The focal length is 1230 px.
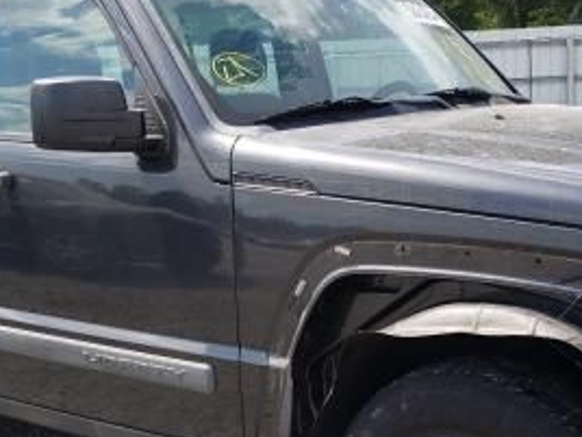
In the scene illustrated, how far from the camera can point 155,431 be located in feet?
13.3

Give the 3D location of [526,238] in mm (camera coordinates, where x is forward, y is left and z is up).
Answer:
(3105, -597, -50)

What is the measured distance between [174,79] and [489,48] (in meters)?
21.0

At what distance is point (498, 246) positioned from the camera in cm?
317

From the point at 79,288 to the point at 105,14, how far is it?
91cm

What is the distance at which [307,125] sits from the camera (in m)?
3.87

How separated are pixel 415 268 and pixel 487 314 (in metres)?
0.24

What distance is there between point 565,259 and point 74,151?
1637 millimetres

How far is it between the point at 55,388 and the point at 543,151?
1943 mm

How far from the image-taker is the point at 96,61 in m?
4.18

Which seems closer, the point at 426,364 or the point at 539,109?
the point at 426,364

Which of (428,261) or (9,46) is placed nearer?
(428,261)

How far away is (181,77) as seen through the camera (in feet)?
12.8

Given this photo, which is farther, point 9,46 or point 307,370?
point 9,46

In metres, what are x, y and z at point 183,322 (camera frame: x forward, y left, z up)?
(3.87, 0.34, -0.33)

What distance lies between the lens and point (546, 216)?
10.1 feet

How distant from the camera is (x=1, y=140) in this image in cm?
439

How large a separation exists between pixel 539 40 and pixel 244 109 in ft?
71.2

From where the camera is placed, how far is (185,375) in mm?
3885

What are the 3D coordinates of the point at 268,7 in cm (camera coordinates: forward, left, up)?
(431, 8, 72)

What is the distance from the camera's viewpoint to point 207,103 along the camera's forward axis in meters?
3.86
